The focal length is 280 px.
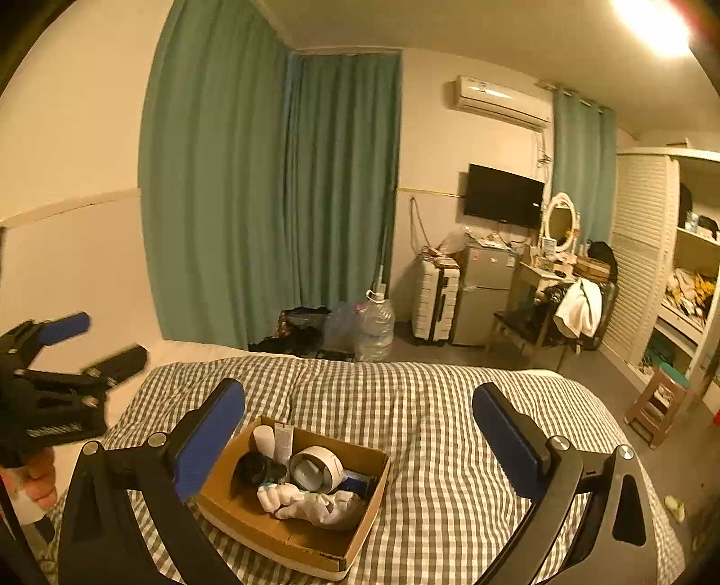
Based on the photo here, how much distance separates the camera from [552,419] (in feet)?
1.742

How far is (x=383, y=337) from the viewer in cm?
187.8

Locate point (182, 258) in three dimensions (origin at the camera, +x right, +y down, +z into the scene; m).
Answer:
(-0.775, -0.195, 1.040)

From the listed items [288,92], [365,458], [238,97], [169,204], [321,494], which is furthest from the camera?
[288,92]

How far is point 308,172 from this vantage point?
7.150ft

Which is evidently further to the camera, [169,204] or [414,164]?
[414,164]

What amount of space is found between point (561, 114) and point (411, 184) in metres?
1.725

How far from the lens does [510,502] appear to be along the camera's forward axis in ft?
1.133

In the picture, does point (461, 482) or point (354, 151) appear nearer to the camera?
point (461, 482)

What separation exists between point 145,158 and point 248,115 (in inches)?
36.89

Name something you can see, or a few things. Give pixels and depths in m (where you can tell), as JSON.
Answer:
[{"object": "open wardrobe", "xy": [675, 279]}, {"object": "bed stand green curtains", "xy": [270, 202], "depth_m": 1.966}, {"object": "white cylinder", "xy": [263, 438], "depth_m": 0.373}, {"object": "suitcase", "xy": [434, 301], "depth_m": 1.997}, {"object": "checked bed cover", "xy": [450, 427], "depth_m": 0.464}, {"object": "shallow cardboard box", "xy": [252, 518], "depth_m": 0.301}]

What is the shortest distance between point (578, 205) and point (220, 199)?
290.2 cm

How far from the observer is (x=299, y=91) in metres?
1.875

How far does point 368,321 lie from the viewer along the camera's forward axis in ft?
6.001

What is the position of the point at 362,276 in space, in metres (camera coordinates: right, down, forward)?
(0.039, -0.238, 2.478)

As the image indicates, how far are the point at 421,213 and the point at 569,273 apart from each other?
1415 mm

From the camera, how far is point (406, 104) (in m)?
1.897

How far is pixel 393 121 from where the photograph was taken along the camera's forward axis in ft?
6.414
